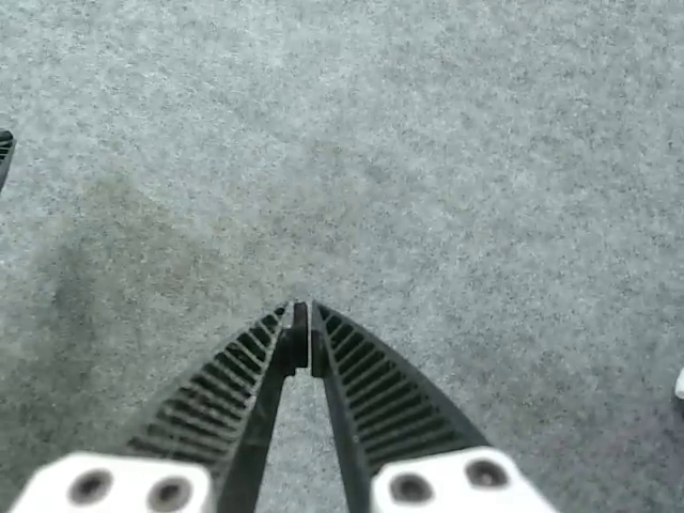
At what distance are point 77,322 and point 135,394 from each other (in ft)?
0.143

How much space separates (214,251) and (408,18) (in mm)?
163

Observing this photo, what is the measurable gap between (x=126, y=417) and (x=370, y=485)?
0.165m

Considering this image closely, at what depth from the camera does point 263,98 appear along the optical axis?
0.251 metres

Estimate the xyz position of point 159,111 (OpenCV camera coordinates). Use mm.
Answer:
(-91, -72, 251)

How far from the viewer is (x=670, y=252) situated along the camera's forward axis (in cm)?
22.0

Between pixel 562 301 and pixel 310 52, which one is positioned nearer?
pixel 562 301

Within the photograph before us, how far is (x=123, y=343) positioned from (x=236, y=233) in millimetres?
70

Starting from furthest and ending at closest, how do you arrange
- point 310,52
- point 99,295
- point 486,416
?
1. point 310,52
2. point 99,295
3. point 486,416

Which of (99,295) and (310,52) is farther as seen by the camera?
(310,52)

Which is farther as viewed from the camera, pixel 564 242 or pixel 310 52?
pixel 310 52

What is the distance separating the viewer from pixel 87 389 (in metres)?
0.211

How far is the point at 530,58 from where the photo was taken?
254 mm

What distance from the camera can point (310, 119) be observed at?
0.810 feet

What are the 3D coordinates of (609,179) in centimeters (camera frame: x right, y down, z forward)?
(13.0, -3.4, 23.2)

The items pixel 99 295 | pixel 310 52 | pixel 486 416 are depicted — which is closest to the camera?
pixel 486 416

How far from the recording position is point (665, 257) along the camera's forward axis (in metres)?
0.220

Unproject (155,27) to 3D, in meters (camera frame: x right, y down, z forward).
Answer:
(-0.099, -0.122, 0.267)

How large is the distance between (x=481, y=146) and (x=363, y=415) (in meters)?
0.180

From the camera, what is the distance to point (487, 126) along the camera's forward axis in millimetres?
243

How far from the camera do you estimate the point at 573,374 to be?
0.206 meters

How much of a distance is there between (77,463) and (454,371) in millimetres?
162

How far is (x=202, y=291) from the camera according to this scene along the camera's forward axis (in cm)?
22.3
